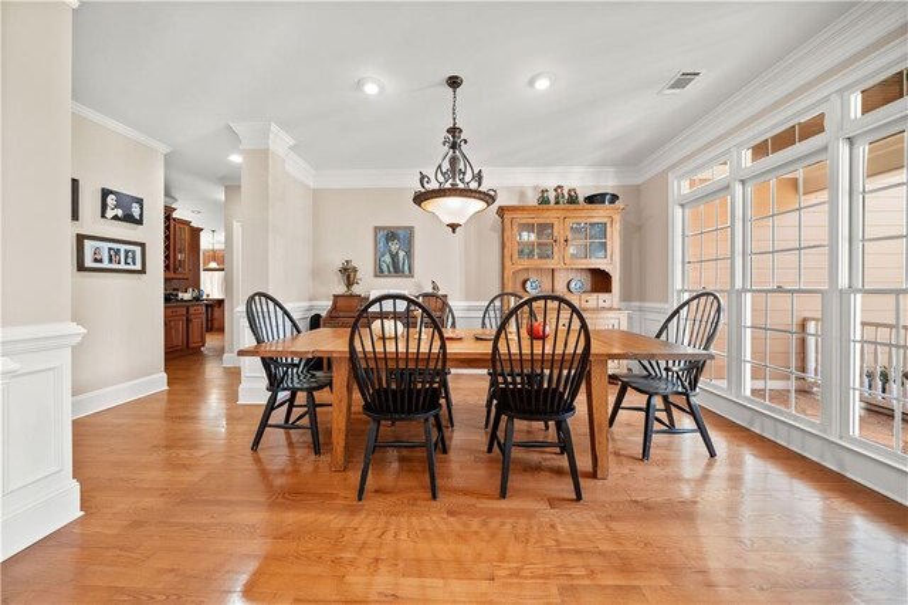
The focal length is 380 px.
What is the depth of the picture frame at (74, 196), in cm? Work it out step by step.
Edges: (75, 178), (75, 221)
Real size ≈ 36.2 cm
Size in pixels = 221 − 178 = 43 px
Distance = focal length × real size ÷ size in pixels = 380 × 36.2 ÷ 43 = 319.9 cm
